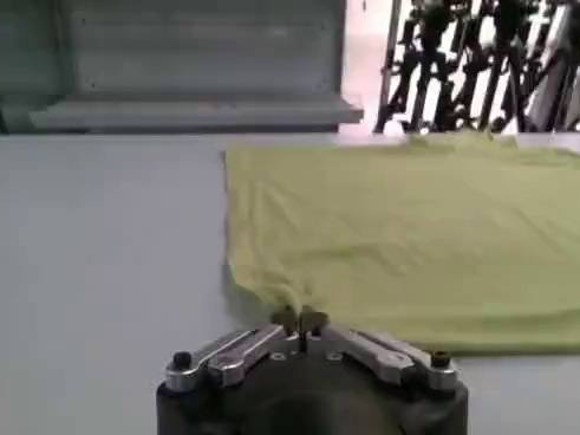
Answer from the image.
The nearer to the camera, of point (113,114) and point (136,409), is point (136,409).
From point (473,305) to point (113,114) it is 1034 mm.
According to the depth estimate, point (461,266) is 306 mm from the camera.
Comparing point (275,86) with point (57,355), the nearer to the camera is point (57,355).
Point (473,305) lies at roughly 263 mm from the camera.
